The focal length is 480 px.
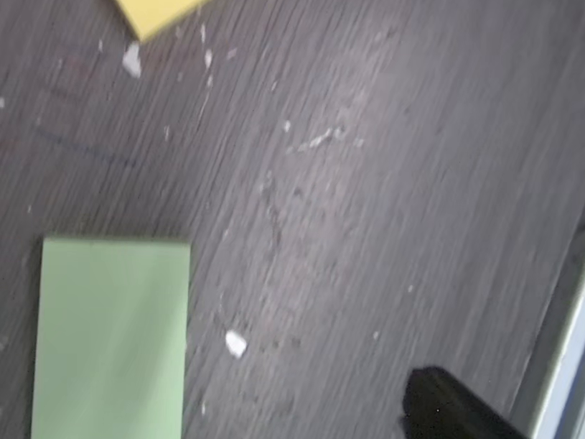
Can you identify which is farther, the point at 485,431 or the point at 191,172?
the point at 191,172

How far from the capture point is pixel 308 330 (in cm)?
20.1

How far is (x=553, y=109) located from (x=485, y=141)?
1.30 inches

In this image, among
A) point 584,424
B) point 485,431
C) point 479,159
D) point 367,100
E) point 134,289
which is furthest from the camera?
point 584,424

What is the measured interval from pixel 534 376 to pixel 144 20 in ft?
0.67

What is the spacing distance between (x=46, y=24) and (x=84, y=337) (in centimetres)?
10.4

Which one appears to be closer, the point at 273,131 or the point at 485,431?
the point at 485,431

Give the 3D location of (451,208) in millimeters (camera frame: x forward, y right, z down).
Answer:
(217, 60, -6)

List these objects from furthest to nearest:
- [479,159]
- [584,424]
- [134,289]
1. [584,424]
2. [479,159]
3. [134,289]

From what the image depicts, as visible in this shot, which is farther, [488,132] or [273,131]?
[488,132]

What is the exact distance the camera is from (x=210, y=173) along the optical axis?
7.07 inches

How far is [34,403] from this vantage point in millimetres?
159

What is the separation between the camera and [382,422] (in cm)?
21.6

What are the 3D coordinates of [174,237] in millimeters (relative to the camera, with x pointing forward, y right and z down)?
(178, -44, 6)

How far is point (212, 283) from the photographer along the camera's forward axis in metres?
0.18

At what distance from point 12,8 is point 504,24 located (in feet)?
0.64

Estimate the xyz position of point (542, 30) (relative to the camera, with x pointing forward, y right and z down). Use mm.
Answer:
(222, 100, -75)

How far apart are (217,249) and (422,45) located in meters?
0.11

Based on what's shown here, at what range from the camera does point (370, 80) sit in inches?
7.78

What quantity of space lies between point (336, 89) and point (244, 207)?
5.6 cm

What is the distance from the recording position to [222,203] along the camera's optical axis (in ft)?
0.60

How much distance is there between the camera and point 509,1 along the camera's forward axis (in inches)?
8.46

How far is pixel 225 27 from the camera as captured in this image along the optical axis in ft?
0.57
